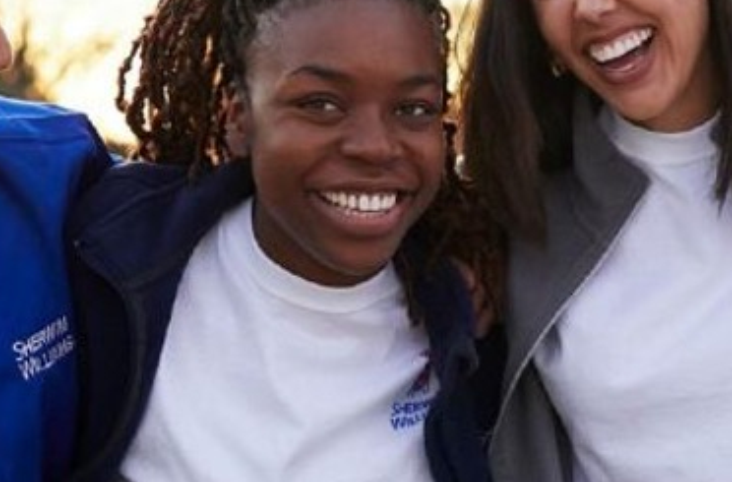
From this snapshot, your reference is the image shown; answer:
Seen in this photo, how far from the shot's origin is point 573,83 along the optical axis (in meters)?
3.82

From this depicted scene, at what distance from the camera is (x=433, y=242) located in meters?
3.67

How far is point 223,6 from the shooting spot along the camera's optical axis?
369 centimetres

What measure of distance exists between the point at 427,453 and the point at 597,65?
74cm

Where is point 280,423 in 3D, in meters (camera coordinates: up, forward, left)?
(-0.30, 3.42, 0.14)

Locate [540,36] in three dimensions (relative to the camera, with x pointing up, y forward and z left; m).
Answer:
(0.37, 3.76, -0.32)

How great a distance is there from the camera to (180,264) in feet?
11.6

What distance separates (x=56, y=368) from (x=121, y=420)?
14 cm

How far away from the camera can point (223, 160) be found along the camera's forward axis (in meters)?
3.75

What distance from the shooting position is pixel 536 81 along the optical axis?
3779 millimetres

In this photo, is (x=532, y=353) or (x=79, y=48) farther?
(x=79, y=48)

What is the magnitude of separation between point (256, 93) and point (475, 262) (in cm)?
50

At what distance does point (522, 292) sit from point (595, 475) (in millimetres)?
346

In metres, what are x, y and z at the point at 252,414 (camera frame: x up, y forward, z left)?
(-0.29, 3.44, 0.19)

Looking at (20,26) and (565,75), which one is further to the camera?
(20,26)

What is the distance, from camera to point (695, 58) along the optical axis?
3.63 meters

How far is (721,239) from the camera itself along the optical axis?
357cm

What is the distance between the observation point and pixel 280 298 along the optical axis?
3.49 meters

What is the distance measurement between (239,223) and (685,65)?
0.83 m

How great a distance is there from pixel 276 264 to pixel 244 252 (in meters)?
0.07

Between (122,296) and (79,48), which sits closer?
(122,296)
